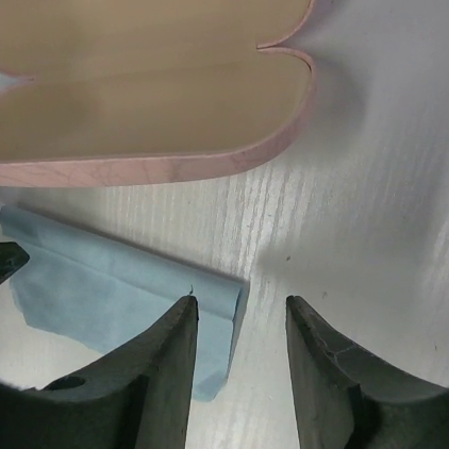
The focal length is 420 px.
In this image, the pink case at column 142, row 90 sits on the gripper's left.
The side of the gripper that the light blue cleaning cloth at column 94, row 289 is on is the left.
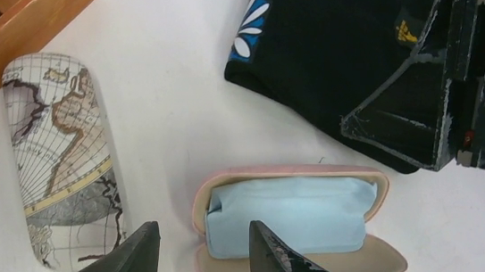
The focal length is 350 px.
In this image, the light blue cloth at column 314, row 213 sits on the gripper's right.
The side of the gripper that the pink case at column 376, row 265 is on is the right.
